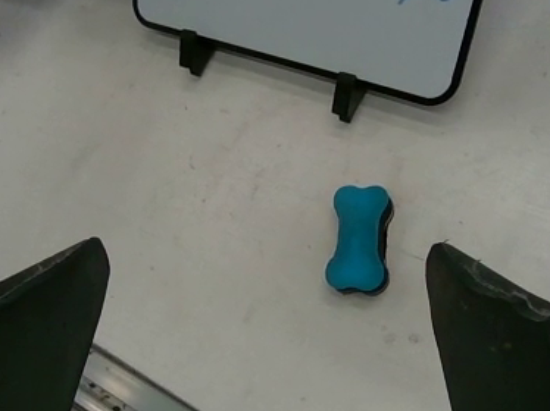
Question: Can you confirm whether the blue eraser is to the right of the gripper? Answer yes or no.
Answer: Yes

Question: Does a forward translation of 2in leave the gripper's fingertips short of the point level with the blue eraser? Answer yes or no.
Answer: Yes

